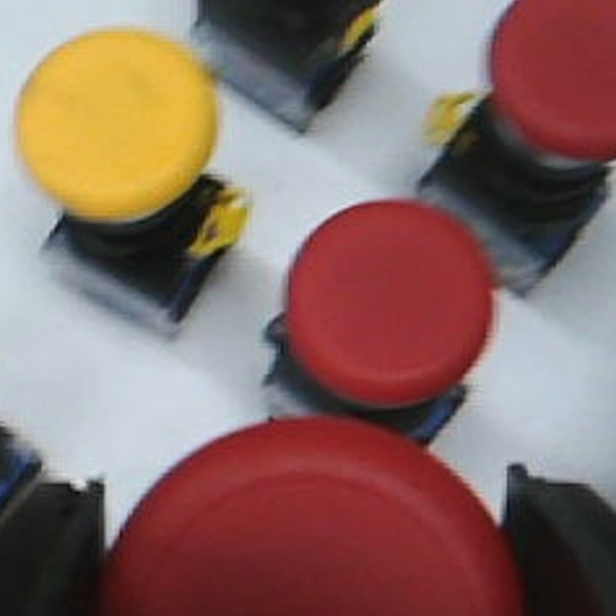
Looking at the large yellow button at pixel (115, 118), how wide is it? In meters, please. roughly 0.037 m
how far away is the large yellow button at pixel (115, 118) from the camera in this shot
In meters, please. Its depth is about 0.235 m.
